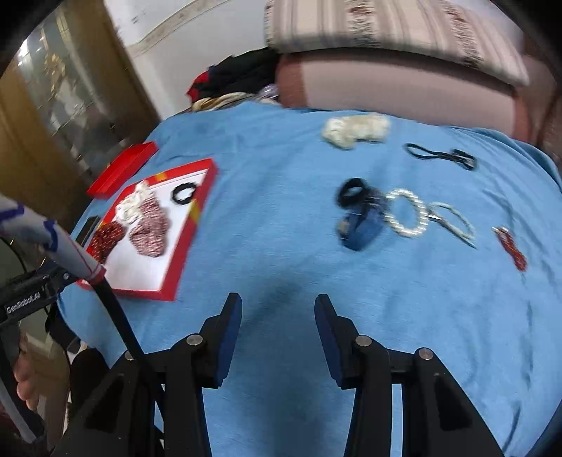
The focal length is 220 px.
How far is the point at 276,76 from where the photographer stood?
0.512 m

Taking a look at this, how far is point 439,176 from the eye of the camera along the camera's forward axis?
0.253 metres

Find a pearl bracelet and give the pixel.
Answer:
[407,214]

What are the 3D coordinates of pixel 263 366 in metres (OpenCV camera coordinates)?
(-0.013, 0.112, 0.172)

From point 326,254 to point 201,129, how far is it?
0.534m

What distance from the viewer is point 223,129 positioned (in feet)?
1.645

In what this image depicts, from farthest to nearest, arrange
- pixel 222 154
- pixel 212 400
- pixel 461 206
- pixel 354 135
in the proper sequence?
pixel 222 154 > pixel 354 135 > pixel 461 206 > pixel 212 400

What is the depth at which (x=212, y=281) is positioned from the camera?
0.241m

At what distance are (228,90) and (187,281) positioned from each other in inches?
25.84

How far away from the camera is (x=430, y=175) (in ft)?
0.844

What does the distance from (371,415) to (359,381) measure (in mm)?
21

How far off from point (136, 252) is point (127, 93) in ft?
3.574

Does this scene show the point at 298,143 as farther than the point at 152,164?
No

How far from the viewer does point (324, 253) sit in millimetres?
229

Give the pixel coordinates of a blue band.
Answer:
[362,225]

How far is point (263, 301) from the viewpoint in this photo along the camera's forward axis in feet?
0.692

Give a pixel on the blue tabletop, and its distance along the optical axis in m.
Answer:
(281, 211), 0.281 m

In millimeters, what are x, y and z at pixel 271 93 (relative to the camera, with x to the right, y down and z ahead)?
(-19, -469, 564)

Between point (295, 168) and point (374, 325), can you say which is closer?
point (374, 325)

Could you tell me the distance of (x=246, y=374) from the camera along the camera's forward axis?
17.0cm
